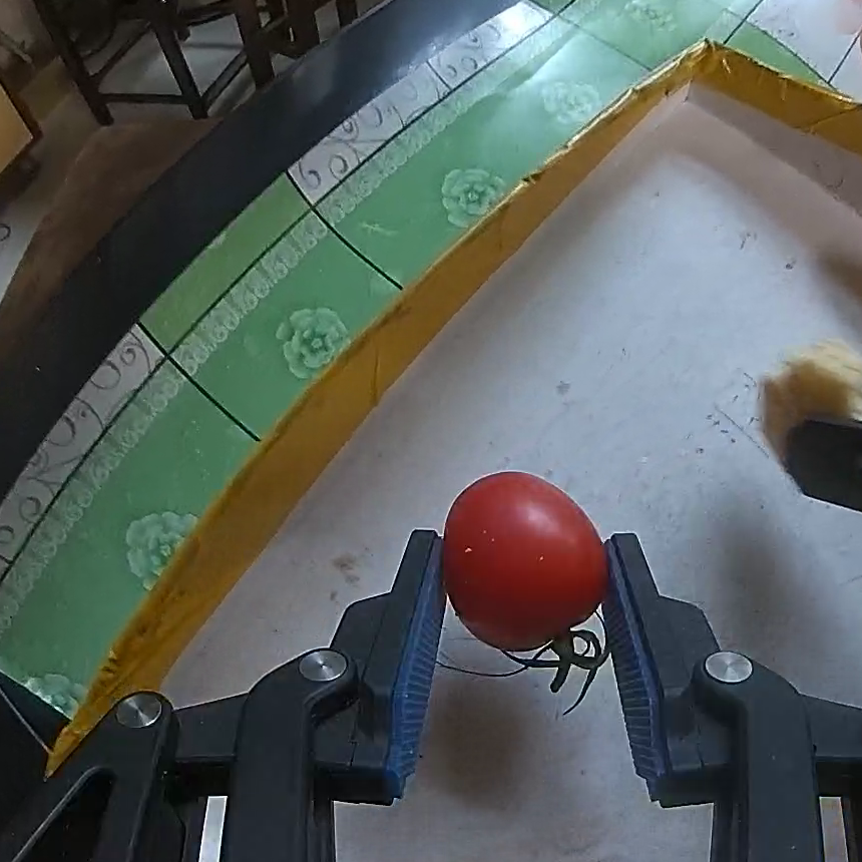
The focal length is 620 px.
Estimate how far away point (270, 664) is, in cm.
13.4
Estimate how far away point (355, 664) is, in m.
0.081
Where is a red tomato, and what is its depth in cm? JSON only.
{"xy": [525, 558], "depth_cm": 10.6}
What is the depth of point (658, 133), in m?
0.203
